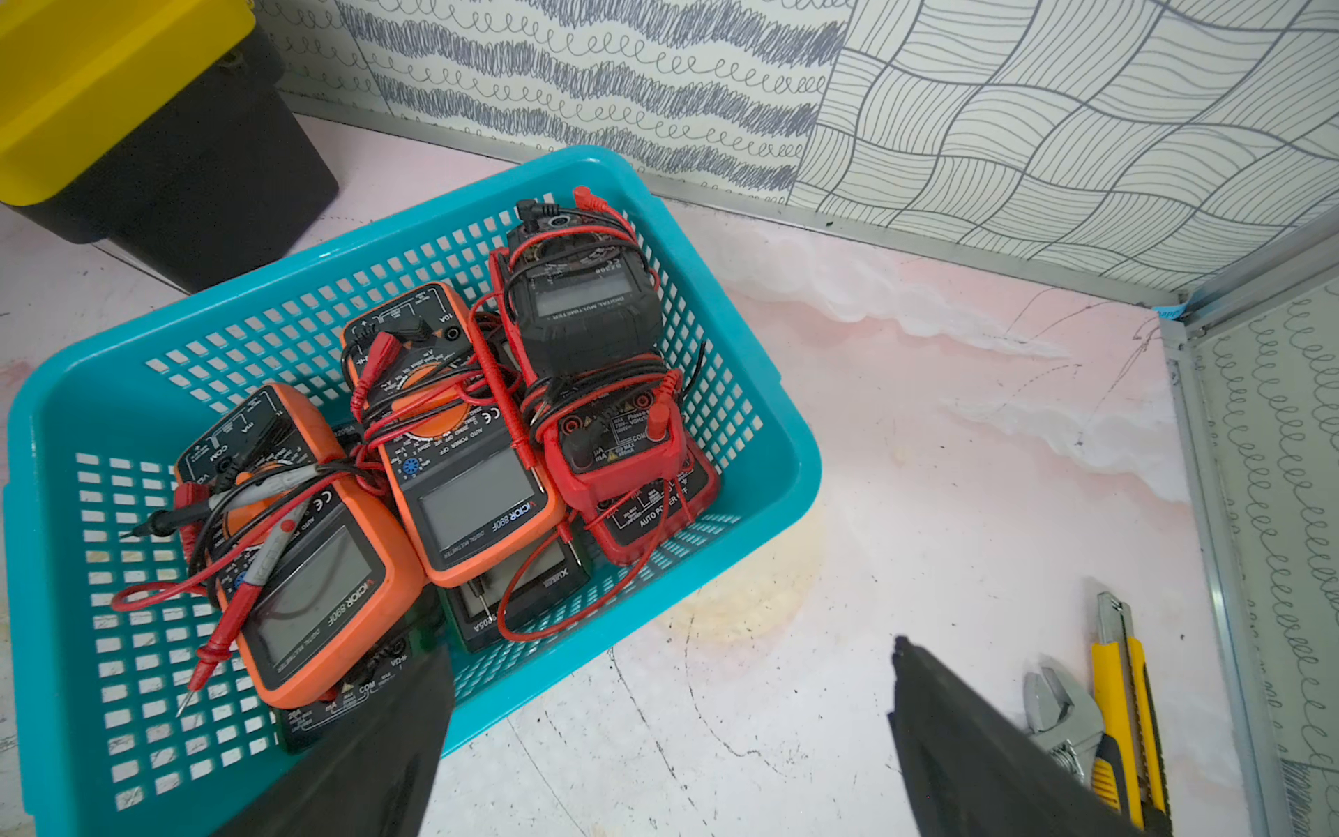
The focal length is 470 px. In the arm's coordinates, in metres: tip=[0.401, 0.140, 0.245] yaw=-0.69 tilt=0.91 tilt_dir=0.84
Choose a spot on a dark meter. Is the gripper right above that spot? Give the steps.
Dark meter: pixel (583, 300)
Going straight down, the gripper lands at: (644, 657)
Offset right in the image ≈ -0.035 m
Offset up in the image ≈ 0.142 m
Image right, in the arm's axes = (cos(yaw), sin(yaw)) = (cos(-0.69), sin(-0.69)) = (0.771, -0.637)
Image up, in the arm's axes = (-sin(yaw), cos(yaw)) = (0.637, 0.771)
Move = offset right × image right + offset up × image up = -0.035 × (0.771, -0.637) + 0.142 × (0.637, 0.771) = (0.063, 0.132) m
New position = tip + move = (0.401, 0.140) + (0.063, 0.132) = (0.464, 0.272) m
Length of the move = √(0.063² + 0.132²) = 0.146 m
Lined up (within 0.02 m)? 0.146 ≥ 0.02, so no
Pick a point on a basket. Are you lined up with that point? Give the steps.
Basket: pixel (123, 768)
Going straight down, the gripper lands at: (644, 657)
Offset right in the image ≈ -0.223 m
Offset up in the image ≈ -0.041 m
Image right, in the arm's axes = (cos(yaw), sin(yaw)) = (cos(-0.69), sin(-0.69)) = (0.771, -0.637)
Image up, in the arm's axes = (-sin(yaw), cos(yaw)) = (0.637, 0.771)
Move = offset right × image right + offset up × image up = -0.223 × (0.771, -0.637) + (-0.041) × (0.637, 0.771) = (-0.198, 0.110) m
New position = tip + move = (0.401, 0.140) + (-0.198, 0.110) = (0.203, 0.250) m
Length of the move = √((-0.198)² + 0.110²) = 0.227 m
Lined up (within 0.02 m)? 0.227 ≥ 0.02, so no
